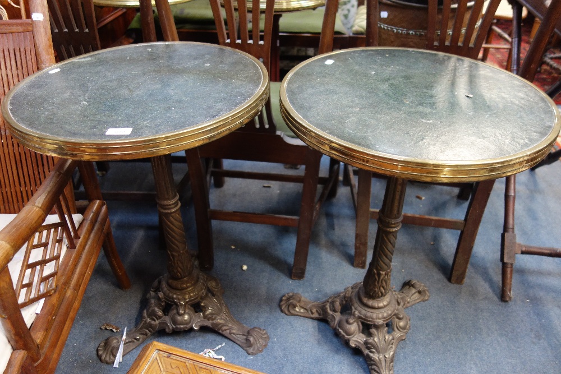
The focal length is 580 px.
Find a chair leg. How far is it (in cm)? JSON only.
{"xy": [306, 213], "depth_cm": 157.7}
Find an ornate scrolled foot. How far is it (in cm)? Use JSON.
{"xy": [187, 318], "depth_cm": 147.2}
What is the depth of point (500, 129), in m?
1.10
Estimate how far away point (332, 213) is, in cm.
192.2
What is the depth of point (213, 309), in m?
1.51
